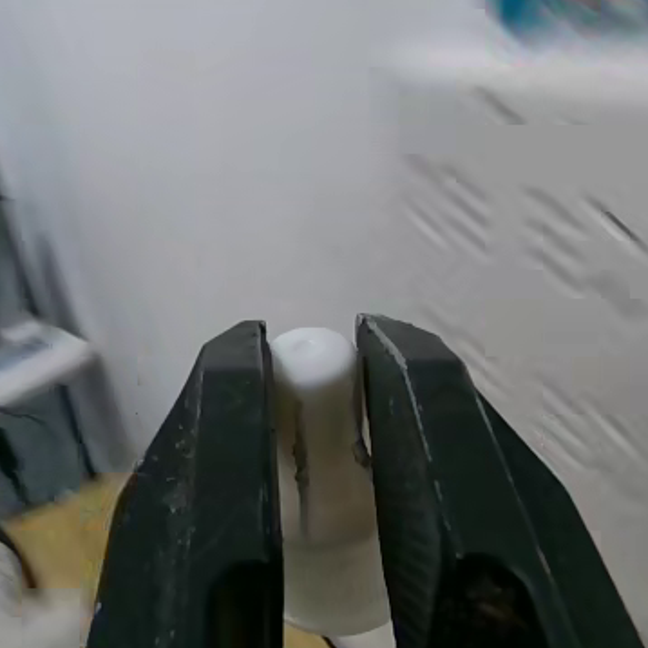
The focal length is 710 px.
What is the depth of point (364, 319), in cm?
9.7
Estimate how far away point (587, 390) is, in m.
0.140
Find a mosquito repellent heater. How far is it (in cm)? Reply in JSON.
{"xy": [319, 505], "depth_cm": 9.4}
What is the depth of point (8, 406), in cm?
85.6
